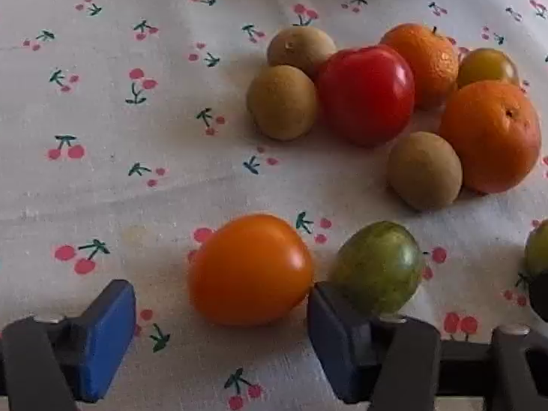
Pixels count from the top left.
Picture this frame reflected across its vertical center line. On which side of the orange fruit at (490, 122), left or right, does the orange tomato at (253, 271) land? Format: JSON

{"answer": "right"}

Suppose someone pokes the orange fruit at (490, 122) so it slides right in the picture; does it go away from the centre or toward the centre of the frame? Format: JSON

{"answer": "away from the centre"}

